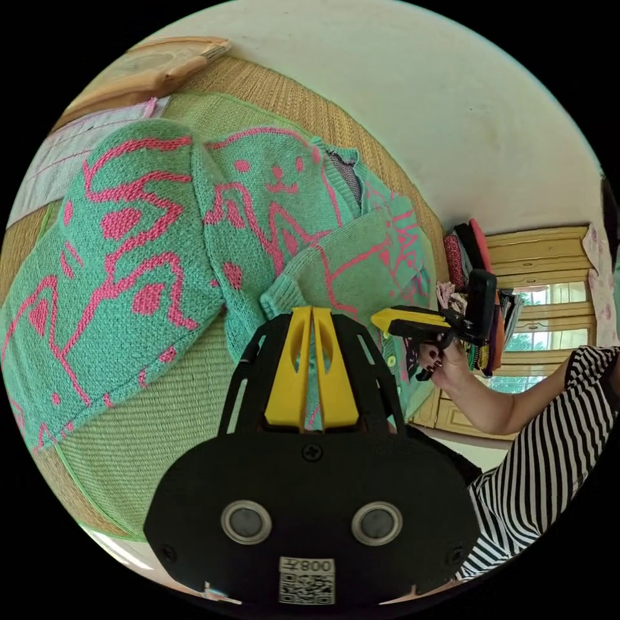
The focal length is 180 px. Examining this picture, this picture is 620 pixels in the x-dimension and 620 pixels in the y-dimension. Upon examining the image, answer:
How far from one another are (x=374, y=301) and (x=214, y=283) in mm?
281

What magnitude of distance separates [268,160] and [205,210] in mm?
123

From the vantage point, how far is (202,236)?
0.136 meters

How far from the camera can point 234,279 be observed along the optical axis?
157mm

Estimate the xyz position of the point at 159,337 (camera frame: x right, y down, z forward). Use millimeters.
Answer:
(-131, 19, 121)

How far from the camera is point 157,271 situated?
11.3 cm

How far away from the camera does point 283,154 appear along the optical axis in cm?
19.8

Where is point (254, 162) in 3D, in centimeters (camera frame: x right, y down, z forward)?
(-7.3, -18.7, 16.9)

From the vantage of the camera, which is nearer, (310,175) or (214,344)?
(214,344)

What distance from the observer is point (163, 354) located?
12.5 centimetres

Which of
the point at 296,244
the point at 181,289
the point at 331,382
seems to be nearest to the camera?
the point at 331,382

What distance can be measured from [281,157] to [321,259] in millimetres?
163

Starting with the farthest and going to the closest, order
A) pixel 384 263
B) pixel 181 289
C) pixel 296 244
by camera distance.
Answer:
pixel 384 263
pixel 296 244
pixel 181 289

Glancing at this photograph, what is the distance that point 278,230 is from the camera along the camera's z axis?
20.3 cm

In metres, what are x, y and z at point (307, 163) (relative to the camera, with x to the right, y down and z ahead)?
(-0.011, -0.245, 0.235)

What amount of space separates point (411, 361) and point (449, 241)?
3.466 feet

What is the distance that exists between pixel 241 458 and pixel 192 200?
19.3 centimetres

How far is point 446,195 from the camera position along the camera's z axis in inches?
28.70

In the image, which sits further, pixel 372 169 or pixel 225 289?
pixel 372 169

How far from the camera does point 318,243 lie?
249mm

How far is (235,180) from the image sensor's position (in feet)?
0.522

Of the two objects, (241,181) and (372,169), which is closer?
(241,181)

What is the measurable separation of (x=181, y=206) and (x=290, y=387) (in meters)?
0.171
